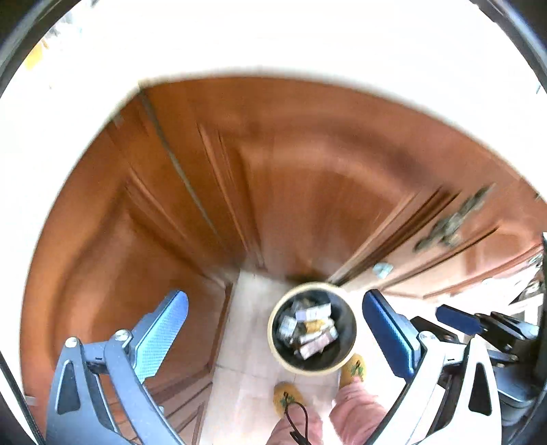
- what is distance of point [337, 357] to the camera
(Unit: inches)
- Roughly 17.5 inches.
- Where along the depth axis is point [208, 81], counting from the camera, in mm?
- Point [208, 81] sits about 133 millimeters away.
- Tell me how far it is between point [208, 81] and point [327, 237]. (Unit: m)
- roughly 0.292 meters
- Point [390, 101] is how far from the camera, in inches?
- Approximately 4.4 inches.
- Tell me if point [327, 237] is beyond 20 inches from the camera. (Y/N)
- N
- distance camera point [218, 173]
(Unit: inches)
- Depth: 10.3 inches.
